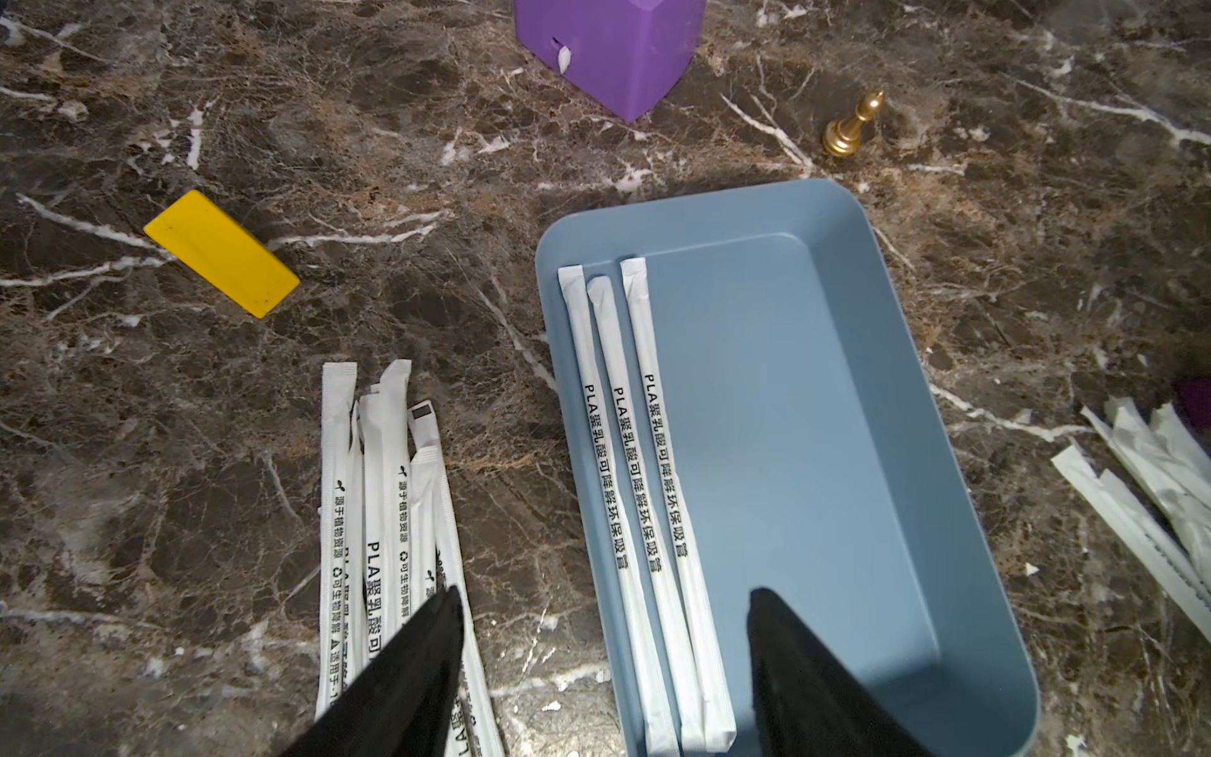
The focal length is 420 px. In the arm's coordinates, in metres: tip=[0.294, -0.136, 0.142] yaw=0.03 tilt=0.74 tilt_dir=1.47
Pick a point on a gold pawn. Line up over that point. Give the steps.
Gold pawn: pixel (842, 135)
Going straight down, the gripper lands at: (567, 541)
Error right in the image ≈ 0.181 m
Error up in the image ≈ 0.237 m
Image right, in the arm's axes = (cos(yaw), sin(yaw)) = (cos(0.03), sin(0.03)) = (1.000, 0.030)
Image up, in the arm's axes = (-sin(yaw), cos(yaw)) = (-0.030, 1.000)
Move = error right × image right + error up × image up = 0.181 × (1.000, 0.030) + 0.237 × (-0.030, 1.000) = (0.174, 0.242) m
New position = tip + move = (0.294, -0.136) + (0.174, 0.242) = (0.468, 0.106) m
Length of the move = √(0.174² + 0.242²) = 0.298 m
Lined up to begin with (within 0.02 m)? 0.298 ≥ 0.02, so no
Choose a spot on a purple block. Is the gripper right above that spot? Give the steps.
Purple block: pixel (632, 40)
Going straight down, the gripper lands at: (567, 541)
Error right in the image ≈ 0.033 m
Error up in the image ≈ 0.251 m
Image right, in the arm's axes = (cos(yaw), sin(yaw)) = (cos(0.03), sin(0.03)) = (1.000, 0.030)
Image up, in the arm's axes = (-sin(yaw), cos(yaw)) = (-0.030, 1.000)
Move = error right × image right + error up × image up = 0.033 × (1.000, 0.030) + 0.251 × (-0.030, 1.000) = (0.025, 0.252) m
New position = tip + move = (0.294, -0.136) + (0.025, 0.252) = (0.319, 0.116) m
Length of the move = √(0.025² + 0.252²) = 0.253 m
Lined up (within 0.02 m)? 0.253 ≥ 0.02, so no
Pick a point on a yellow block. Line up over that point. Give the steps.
Yellow block: pixel (191, 229)
Going straight down, the gripper lands at: (567, 541)
Error right in the image ≈ -0.186 m
Error up in the image ≈ 0.140 m
Image right, in the arm's axes = (cos(yaw), sin(yaw)) = (cos(0.03), sin(0.03)) = (1.000, 0.030)
Image up, in the arm's axes = (-sin(yaw), cos(yaw)) = (-0.030, 1.000)
Move = error right × image right + error up × image up = -0.186 × (1.000, 0.030) + 0.140 × (-0.030, 1.000) = (-0.190, 0.134) m
New position = tip + move = (0.294, -0.136) + (-0.190, 0.134) = (0.104, -0.002) m
Length of the move = √((-0.190)² + 0.134²) = 0.232 m
Lined up to begin with (within 0.02 m)? 0.232 ≥ 0.02, so no
